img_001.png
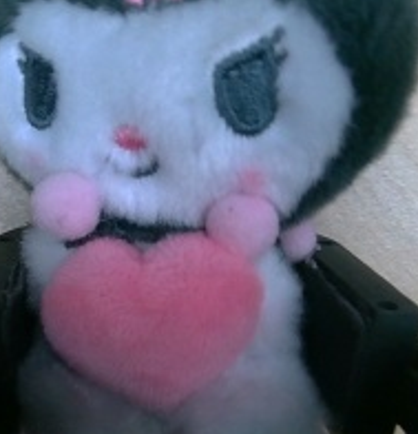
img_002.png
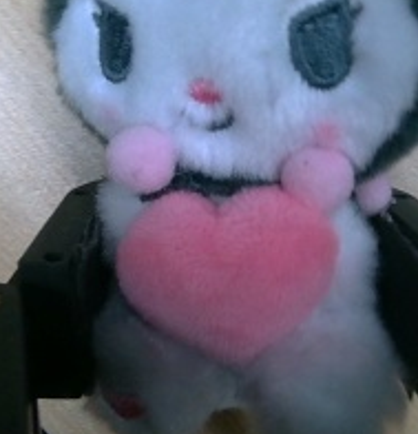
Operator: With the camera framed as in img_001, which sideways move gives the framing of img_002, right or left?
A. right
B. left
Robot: B
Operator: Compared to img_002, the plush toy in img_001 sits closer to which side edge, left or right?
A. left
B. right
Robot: A
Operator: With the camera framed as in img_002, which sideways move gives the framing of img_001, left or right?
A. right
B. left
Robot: A
